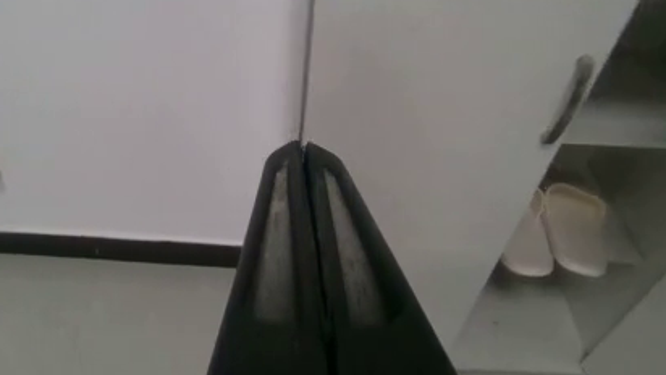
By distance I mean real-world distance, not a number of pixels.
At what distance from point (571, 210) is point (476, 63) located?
481 mm

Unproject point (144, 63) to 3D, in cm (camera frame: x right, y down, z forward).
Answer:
(-30.5, -20.1, 82.8)

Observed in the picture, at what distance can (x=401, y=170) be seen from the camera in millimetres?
596

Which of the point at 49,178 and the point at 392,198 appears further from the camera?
the point at 49,178

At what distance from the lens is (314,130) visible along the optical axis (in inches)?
21.55

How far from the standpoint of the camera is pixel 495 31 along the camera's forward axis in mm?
484

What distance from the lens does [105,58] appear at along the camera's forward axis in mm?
820

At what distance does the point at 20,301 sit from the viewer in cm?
106.9

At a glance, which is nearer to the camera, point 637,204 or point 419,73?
point 419,73

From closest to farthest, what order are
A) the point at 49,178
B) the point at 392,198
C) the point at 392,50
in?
the point at 392,50
the point at 392,198
the point at 49,178

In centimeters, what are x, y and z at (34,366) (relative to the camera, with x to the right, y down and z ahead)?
(-59.2, 35.7, 98.8)

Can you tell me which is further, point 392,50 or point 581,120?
point 581,120

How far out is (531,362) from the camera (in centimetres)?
99.0

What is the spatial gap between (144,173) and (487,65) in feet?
2.33

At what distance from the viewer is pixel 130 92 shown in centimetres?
86.7

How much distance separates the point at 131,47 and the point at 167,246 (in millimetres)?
483

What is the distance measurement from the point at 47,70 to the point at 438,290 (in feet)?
2.32

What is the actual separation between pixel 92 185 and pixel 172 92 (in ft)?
0.98

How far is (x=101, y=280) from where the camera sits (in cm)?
112.4

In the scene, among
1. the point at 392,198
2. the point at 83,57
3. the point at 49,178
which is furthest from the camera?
the point at 49,178

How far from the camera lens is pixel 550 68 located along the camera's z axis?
0.52 m

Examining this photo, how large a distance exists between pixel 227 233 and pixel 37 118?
44.0cm

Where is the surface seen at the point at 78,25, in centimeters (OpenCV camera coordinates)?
(-39.4, -25.3, 77.8)
